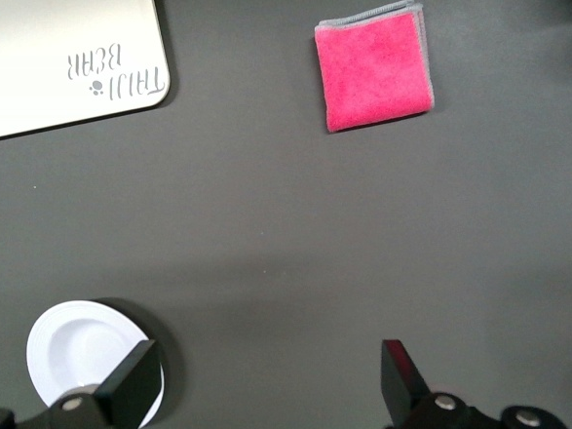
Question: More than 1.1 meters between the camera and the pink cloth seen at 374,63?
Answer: no

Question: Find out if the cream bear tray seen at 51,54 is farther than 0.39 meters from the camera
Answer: yes

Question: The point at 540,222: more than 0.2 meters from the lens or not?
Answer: yes

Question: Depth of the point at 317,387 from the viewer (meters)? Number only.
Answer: 0.527

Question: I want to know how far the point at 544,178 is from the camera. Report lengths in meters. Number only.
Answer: 0.431

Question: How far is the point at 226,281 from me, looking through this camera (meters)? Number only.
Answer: 0.521

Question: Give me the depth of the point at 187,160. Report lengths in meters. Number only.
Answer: 0.497

